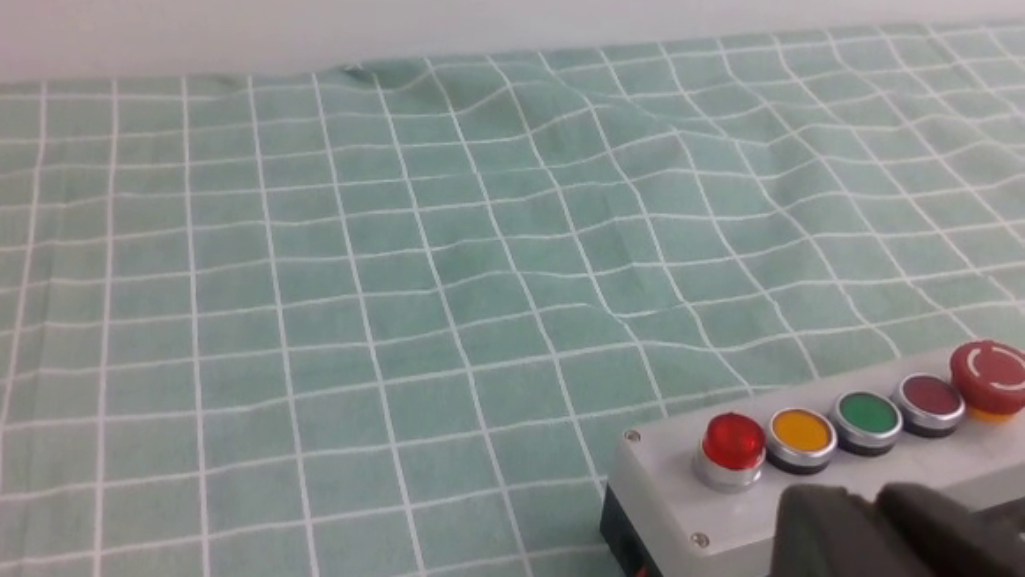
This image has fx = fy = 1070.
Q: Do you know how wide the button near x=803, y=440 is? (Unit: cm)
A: 2.8cm.
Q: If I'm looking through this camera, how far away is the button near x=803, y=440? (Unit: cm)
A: 44.6cm.
